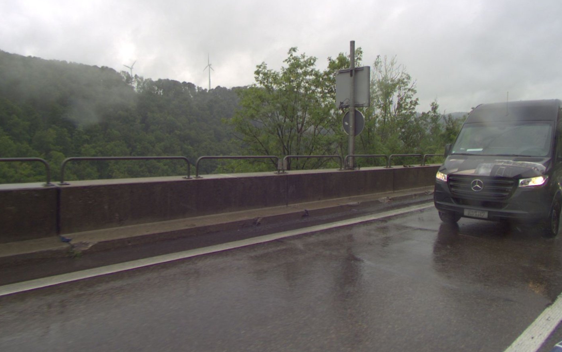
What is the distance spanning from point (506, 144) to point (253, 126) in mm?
12753

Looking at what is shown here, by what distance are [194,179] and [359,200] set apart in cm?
472

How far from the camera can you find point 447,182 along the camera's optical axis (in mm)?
8164

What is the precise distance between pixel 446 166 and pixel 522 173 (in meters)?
1.41

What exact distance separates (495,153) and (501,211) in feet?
4.36

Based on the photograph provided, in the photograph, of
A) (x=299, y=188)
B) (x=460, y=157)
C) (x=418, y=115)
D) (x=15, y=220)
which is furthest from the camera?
(x=418, y=115)

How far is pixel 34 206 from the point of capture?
540 centimetres

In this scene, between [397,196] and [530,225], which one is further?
[397,196]

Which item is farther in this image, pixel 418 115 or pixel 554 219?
pixel 418 115

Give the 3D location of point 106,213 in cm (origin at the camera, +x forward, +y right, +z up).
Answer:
(620, -279, -57)

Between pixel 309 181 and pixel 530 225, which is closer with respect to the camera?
pixel 530 225

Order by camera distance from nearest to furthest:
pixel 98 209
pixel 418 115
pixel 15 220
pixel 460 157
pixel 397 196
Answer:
pixel 15 220 < pixel 98 209 < pixel 460 157 < pixel 397 196 < pixel 418 115

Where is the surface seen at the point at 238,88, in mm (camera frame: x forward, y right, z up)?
(19482, -2142, 4206)

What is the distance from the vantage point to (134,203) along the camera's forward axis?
6578mm

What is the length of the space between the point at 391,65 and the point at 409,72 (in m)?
5.44

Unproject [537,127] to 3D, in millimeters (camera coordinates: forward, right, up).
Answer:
(9115, 5565, 1038)

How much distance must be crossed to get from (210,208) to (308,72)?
1415 centimetres

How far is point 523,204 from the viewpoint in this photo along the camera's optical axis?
7257 millimetres

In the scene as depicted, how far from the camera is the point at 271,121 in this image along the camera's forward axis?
1864 cm

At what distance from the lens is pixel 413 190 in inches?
517

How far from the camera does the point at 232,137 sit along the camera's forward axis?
802 inches

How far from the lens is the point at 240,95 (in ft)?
65.5

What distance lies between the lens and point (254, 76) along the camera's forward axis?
1956 cm
